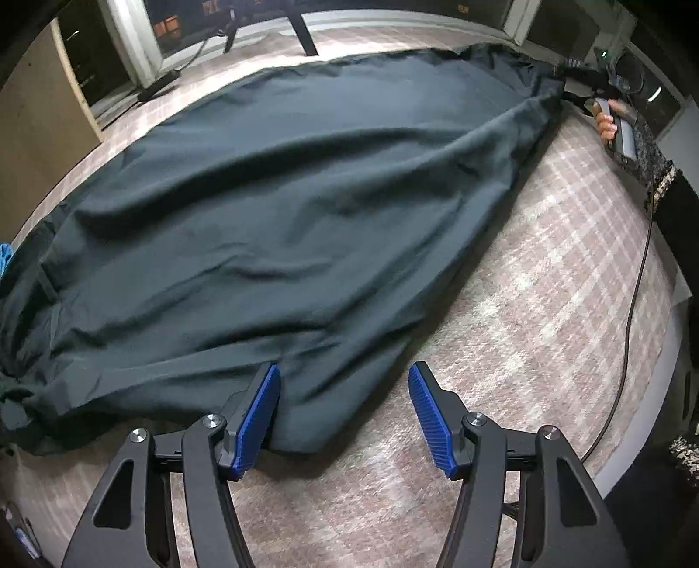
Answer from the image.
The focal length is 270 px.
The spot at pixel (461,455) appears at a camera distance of 0.063 m.
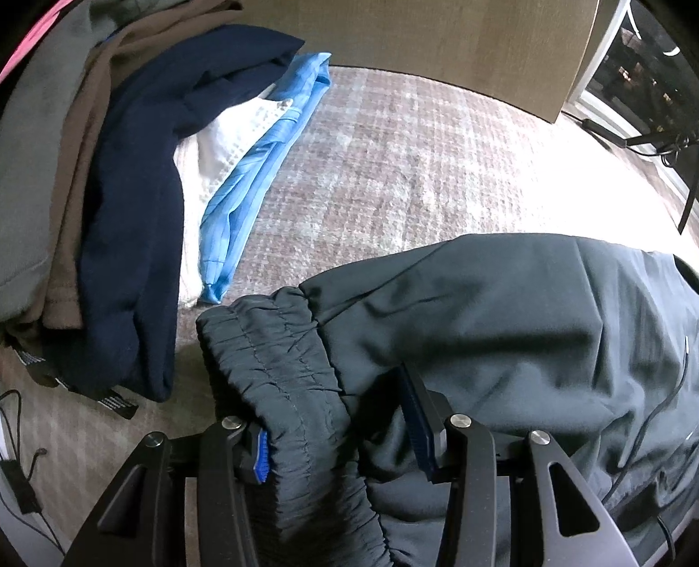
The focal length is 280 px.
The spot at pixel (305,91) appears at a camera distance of 0.162 m.
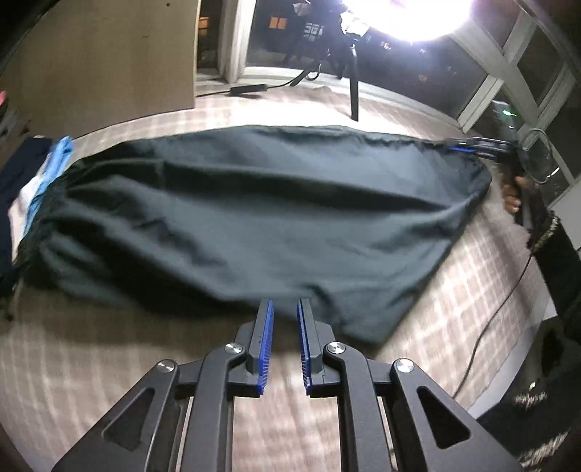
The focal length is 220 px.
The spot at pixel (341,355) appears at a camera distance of 0.069 m.
